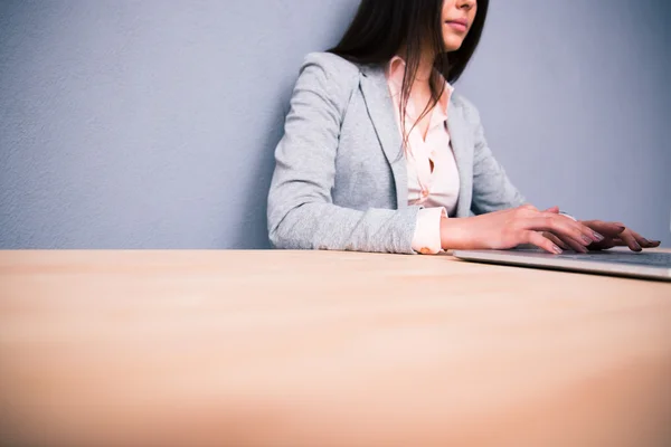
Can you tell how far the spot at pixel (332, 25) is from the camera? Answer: 116.9 centimeters or so.
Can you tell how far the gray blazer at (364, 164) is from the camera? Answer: 101.0 centimeters or so.
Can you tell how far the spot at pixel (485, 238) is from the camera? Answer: 72.4 centimeters or so.
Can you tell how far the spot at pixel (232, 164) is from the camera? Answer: 102.8 centimeters or so.
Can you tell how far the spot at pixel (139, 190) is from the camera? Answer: 93.1 centimeters or so.
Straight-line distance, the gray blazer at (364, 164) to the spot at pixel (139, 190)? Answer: About 41.5 centimeters.
